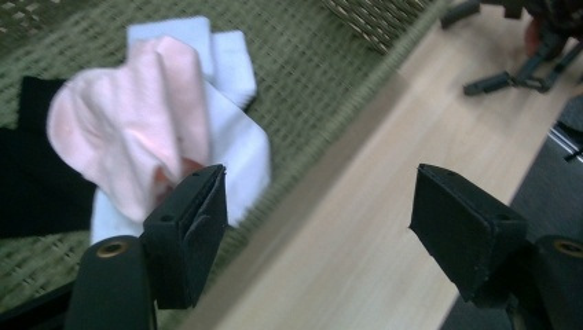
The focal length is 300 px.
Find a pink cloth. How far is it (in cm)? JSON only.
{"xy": [128, 123], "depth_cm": 17.7}
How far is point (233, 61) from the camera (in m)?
0.263
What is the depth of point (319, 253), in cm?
24.7
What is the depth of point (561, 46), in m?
0.277
